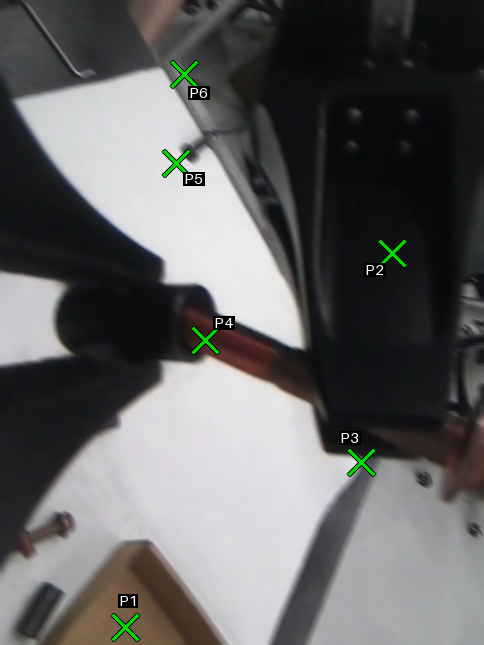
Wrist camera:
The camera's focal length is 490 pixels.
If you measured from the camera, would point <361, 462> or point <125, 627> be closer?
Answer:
Point <125, 627>
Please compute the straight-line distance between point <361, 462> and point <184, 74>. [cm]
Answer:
177.5 cm
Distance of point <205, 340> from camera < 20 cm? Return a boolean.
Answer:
True
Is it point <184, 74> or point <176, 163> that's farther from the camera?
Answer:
Point <184, 74>
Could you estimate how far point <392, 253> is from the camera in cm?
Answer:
9.7 cm
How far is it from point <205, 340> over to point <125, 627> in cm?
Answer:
40.8 cm
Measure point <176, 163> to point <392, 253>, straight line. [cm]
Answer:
58.9 cm
